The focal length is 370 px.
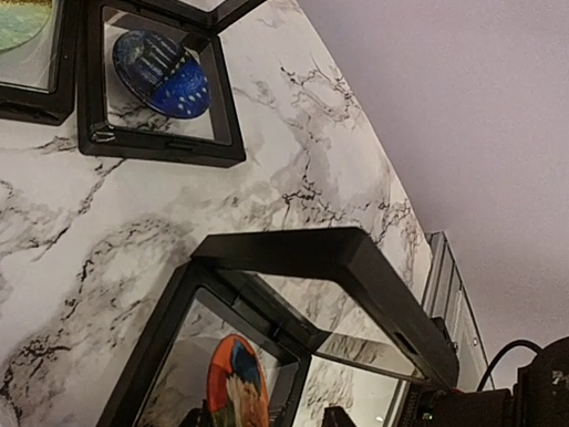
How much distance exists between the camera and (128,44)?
0.383 feet

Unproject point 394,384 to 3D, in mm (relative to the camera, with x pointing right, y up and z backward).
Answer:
(72, -109, -217)

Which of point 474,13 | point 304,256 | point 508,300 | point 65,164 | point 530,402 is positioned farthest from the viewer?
point 508,300

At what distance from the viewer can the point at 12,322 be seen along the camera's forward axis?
77mm

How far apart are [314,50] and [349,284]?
0.801ft

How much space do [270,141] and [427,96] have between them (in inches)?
8.17

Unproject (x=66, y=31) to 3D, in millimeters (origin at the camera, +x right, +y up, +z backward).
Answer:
(-73, 64, -103)

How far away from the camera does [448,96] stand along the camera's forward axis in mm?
314

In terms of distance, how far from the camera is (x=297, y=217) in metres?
0.187

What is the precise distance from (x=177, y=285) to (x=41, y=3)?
0.341ft

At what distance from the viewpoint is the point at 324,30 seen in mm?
333

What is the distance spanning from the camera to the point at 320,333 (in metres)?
0.137

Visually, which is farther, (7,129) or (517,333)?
(517,333)

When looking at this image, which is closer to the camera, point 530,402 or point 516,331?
point 530,402

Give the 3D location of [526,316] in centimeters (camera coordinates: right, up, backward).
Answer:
(29.5, -12.1, -37.8)

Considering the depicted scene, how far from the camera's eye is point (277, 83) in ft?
0.698

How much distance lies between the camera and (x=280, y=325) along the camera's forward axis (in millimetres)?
139

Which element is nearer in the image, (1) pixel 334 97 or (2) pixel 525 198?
(1) pixel 334 97

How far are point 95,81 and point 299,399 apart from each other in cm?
13.9

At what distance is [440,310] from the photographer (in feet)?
1.028

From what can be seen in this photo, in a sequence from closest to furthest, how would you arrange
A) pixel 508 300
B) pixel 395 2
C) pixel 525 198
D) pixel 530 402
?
pixel 530 402
pixel 395 2
pixel 525 198
pixel 508 300

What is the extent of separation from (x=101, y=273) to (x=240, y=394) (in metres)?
0.055

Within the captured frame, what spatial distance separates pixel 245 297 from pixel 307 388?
0.198 ft
